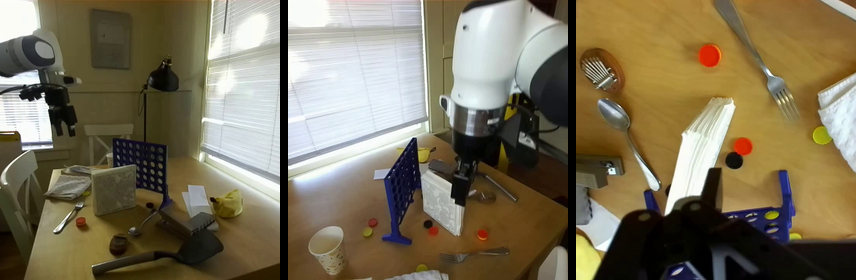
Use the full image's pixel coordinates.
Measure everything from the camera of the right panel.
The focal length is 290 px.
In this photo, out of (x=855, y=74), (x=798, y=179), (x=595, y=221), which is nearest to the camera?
(x=855, y=74)

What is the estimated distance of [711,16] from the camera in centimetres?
42.1

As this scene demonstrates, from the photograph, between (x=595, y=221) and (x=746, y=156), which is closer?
(x=746, y=156)

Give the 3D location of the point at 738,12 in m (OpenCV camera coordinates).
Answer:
(0.034, -0.184, 0.410)

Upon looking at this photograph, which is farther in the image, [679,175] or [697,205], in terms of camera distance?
[679,175]

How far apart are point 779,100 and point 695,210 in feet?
1.191

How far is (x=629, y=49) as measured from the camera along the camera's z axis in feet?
1.537

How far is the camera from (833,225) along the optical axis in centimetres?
52.1

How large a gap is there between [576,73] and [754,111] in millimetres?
304

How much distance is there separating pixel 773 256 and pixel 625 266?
4.3cm

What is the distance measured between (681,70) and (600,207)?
1.144 feet

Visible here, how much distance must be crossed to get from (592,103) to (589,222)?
266 millimetres

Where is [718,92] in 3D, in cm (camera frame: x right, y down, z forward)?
(0.5, -7.7, 46.6)

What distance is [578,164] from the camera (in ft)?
1.843

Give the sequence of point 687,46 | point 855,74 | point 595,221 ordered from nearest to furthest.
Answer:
1. point 855,74
2. point 687,46
3. point 595,221

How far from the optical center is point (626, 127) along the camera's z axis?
52.2cm

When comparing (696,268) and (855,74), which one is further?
(855,74)

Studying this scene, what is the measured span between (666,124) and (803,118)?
236 millimetres

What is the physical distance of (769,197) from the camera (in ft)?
1.731

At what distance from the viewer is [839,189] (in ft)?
1.603

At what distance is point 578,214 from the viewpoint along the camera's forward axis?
61.5 cm

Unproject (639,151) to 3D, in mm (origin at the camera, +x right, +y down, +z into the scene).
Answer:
(-139, 21, 546)

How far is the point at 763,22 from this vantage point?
0.408 m
